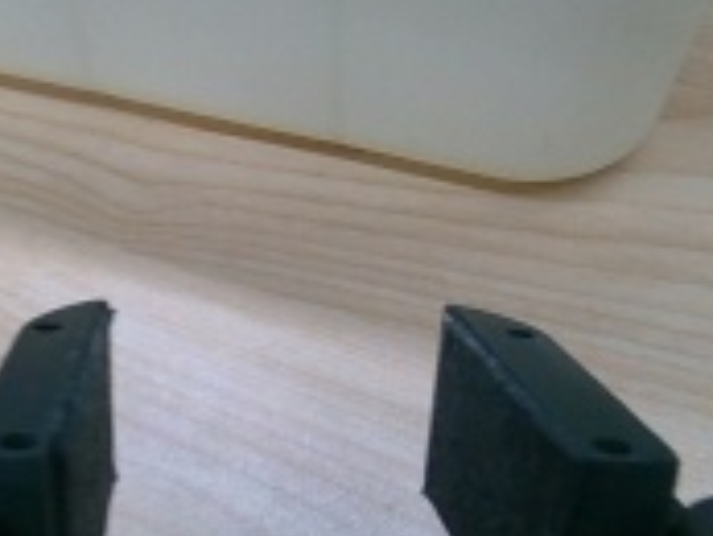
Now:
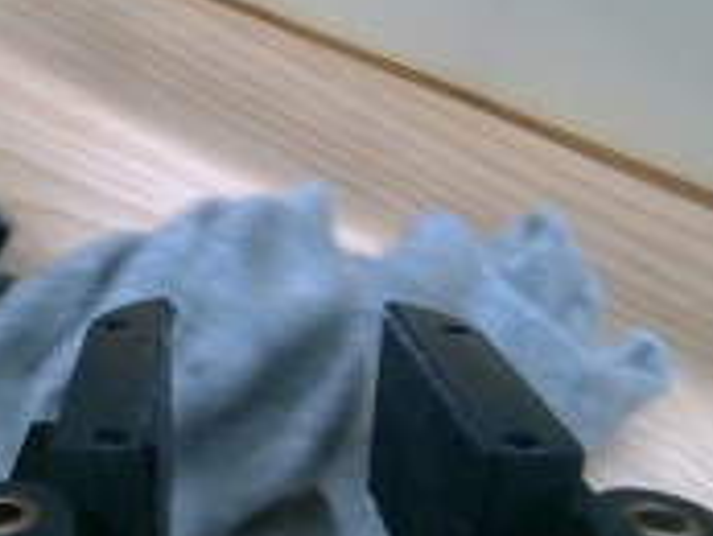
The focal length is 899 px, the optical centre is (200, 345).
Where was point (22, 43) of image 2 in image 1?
out of view
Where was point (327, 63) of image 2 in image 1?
out of view
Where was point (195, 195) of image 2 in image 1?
out of view
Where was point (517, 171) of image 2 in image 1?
out of view
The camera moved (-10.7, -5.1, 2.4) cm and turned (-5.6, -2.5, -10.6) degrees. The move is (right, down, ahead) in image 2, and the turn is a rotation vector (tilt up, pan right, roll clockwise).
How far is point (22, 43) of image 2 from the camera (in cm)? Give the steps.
In image 1: out of view, so can't triangulate
Depth by eye ≈ 21.2 cm
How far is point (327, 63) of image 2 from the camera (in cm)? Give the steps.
In image 1: out of view, so can't triangulate
Depth by eye ≈ 20.4 cm
